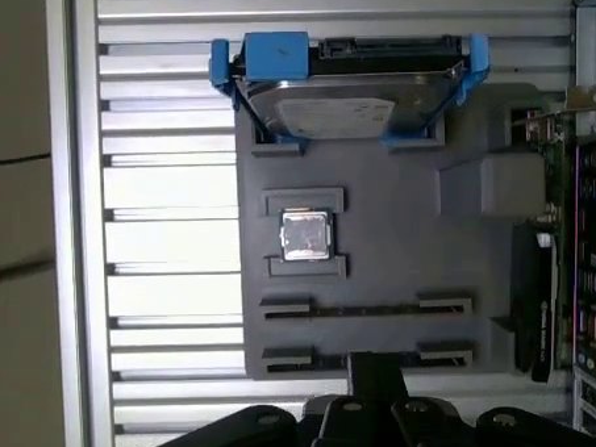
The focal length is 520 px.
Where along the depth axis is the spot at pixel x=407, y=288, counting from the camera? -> 364 mm
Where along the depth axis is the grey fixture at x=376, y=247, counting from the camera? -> 364 mm
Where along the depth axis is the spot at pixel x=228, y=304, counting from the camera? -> 381 mm
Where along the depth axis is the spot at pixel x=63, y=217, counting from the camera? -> 383 mm
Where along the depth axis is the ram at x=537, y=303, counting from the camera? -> 292 mm
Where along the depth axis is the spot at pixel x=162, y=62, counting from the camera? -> 378 mm
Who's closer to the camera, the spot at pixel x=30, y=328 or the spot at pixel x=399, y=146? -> the spot at pixel x=399, y=146
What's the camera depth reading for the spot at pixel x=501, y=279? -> 359 mm
